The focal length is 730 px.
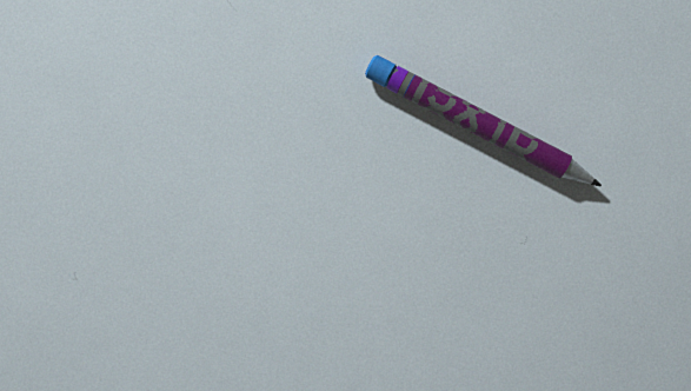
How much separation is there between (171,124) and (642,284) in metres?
0.186

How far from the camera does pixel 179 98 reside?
0.280 metres

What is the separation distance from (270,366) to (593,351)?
0.398 ft

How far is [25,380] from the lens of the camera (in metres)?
0.292

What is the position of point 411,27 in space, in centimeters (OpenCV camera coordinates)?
(2.5, -6.3, 27.0)

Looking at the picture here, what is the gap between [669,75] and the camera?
262 millimetres

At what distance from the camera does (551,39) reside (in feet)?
0.870

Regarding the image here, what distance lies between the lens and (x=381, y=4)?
0.271 metres

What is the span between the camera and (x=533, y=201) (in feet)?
0.881

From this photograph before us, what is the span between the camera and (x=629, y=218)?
0.266 meters

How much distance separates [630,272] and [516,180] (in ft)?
0.174

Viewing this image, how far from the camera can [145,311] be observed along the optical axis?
0.286m

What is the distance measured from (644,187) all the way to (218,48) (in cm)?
16.7

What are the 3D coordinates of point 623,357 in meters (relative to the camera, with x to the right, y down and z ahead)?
(0.102, 0.059, 0.268)
